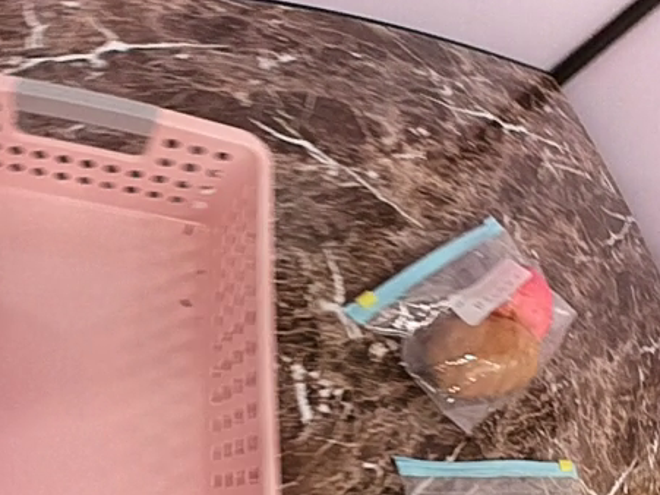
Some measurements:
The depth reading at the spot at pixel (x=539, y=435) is 15 inches.
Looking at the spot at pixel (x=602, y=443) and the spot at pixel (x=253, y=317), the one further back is the spot at pixel (x=602, y=443).
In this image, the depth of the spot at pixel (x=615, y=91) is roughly 31 inches.
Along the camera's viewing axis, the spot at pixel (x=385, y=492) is 12 inches out.
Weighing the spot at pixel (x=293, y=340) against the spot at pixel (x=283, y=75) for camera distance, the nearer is the spot at pixel (x=293, y=340).
